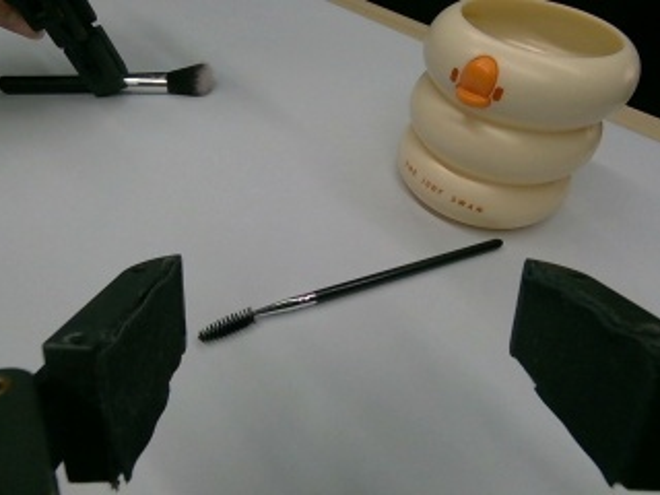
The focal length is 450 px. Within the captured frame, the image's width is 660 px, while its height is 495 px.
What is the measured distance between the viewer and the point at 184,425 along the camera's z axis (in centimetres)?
17.0

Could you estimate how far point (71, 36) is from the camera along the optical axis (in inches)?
11.01

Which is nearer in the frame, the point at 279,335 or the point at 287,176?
the point at 279,335

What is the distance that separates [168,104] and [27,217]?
0.137 meters

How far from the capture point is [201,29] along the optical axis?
0.426 metres

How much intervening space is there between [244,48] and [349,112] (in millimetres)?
138

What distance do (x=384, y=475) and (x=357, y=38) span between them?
401 millimetres

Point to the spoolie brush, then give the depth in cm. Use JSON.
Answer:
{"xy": [353, 281], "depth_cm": 22.3}

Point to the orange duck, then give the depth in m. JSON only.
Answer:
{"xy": [516, 114], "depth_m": 0.207}

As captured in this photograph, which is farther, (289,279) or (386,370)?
(289,279)

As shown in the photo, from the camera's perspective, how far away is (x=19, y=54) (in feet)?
1.178

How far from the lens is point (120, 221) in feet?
0.792

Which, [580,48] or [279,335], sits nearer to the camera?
[279,335]

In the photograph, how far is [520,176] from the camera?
0.751ft

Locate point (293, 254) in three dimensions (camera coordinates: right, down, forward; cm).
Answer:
(-1.9, 0.4, 23.7)

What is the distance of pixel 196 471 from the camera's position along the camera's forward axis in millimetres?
159

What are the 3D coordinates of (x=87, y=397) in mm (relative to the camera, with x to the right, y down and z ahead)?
(-35, 22, 63)

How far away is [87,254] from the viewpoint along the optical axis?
0.732 ft

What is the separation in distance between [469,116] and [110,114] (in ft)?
0.806
